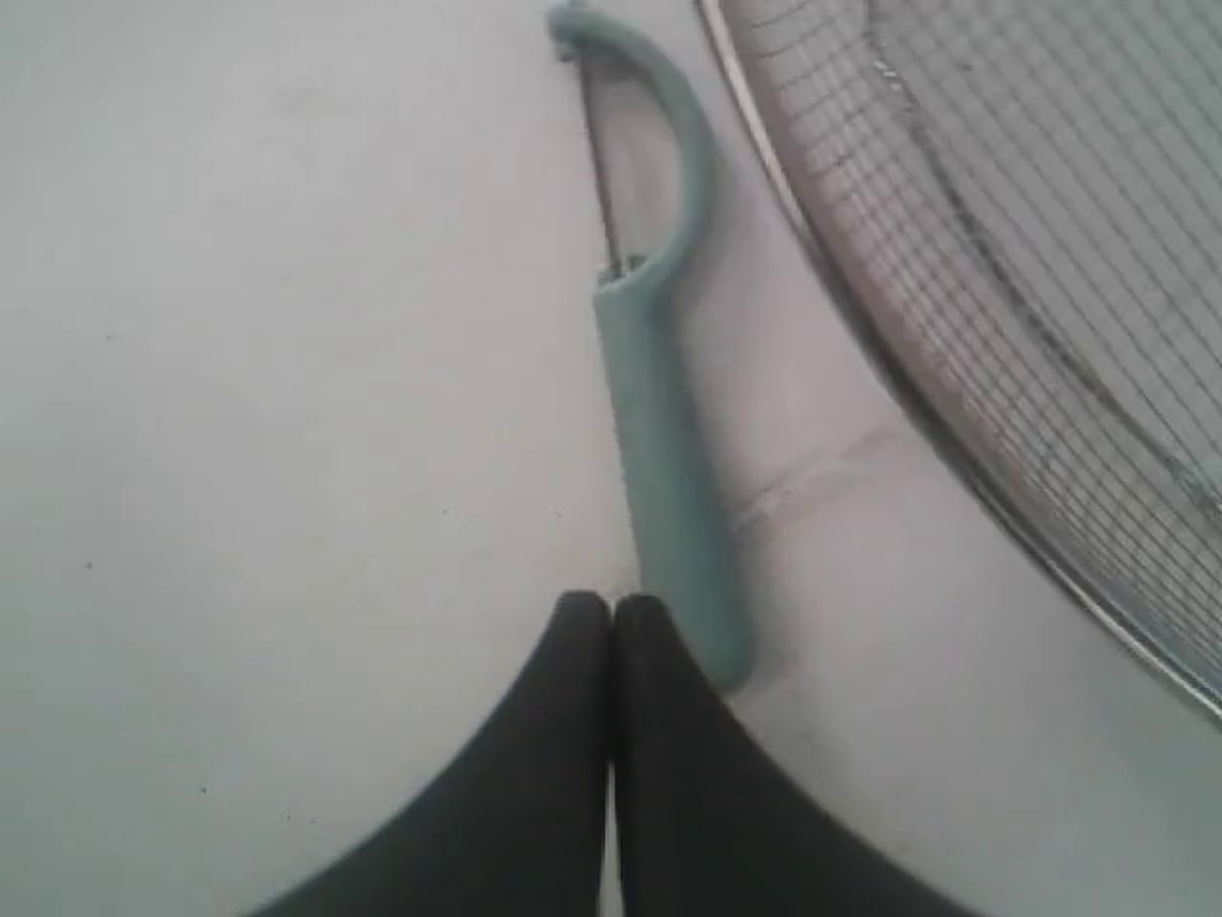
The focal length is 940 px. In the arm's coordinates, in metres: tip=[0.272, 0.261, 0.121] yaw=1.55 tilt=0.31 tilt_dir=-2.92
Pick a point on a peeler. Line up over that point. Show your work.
Peeler: at (659, 383)
Where the gripper would land: (630, 525)
Gap right in the image ≈ 0.005 m
Gap up in the image ≈ 0.034 m
Image right, in the arm's axes = (cos(yaw), sin(yaw)) = (cos(1.55), sin(1.55)) = (0.021, 1.000)
Image up, in the arm's axes = (-sin(yaw), cos(yaw)) = (-1.000, 0.021)
Move = gap right × image right + gap up × image up = 0.005 × (0.021, 1.000) + 0.034 × (-1.000, 0.021) = (-0.034, 0.006) m
Target = tip + move = (0.272, 0.261) + (-0.034, 0.006) = (0.238, 0.267) m
Length of the move = √((-0.034)² + 0.006²) = 0.035 m
Lined up to begin with (within 0.02 m)? 0.035 ≥ 0.02, so no
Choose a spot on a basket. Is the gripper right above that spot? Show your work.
Basket: at (993, 230)
Where the gripper would land: (630, 525)
Gap right in the image ≈ 0.083 m
Gap up in the image ≈ 0.071 m
Image right, in the arm's axes = (cos(yaw), sin(yaw)) = (cos(1.55), sin(1.55)) = (0.021, 1.000)
Image up, in the arm's axes = (-sin(yaw), cos(yaw)) = (-1.000, 0.021)
Move = gap right × image right + gap up × image up = 0.083 × (0.021, 1.000) + 0.071 × (-1.000, 0.021) = (-0.069, 0.084) m
Target = tip + move = (0.272, 0.261) + (-0.069, 0.084) = (0.203, 0.345) m
Length of the move = √((-0.069)² + 0.084²) = 0.109 m
Lined up (within 0.02 m)? 0.109 ≥ 0.02, so no
